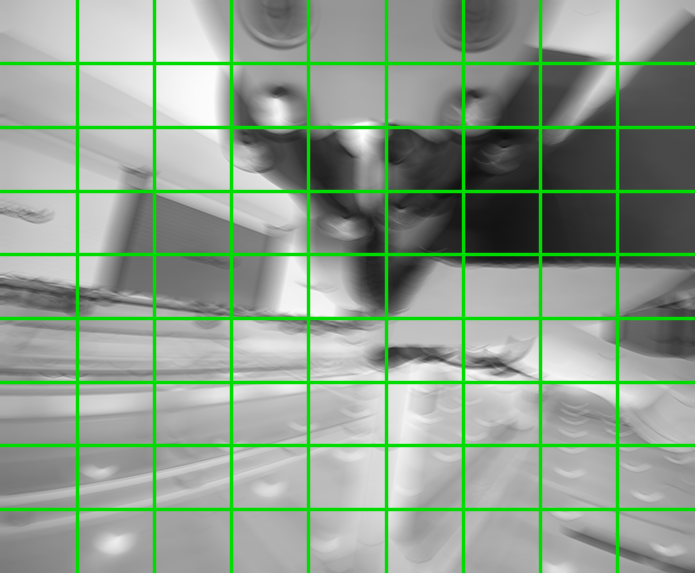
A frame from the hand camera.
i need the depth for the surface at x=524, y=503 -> around 3.71 m
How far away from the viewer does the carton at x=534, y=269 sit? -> around 0.07 m
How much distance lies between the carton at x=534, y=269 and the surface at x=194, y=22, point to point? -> around 0.39 m
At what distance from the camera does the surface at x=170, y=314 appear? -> around 4.56 m
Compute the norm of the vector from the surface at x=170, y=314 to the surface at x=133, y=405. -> around 1.52 m
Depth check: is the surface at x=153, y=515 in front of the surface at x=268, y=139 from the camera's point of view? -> no
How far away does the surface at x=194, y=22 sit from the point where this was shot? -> around 0.26 m
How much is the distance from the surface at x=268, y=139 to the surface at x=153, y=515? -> around 4.58 m
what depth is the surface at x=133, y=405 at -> around 4.11 m
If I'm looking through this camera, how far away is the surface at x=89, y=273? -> around 2.17 m
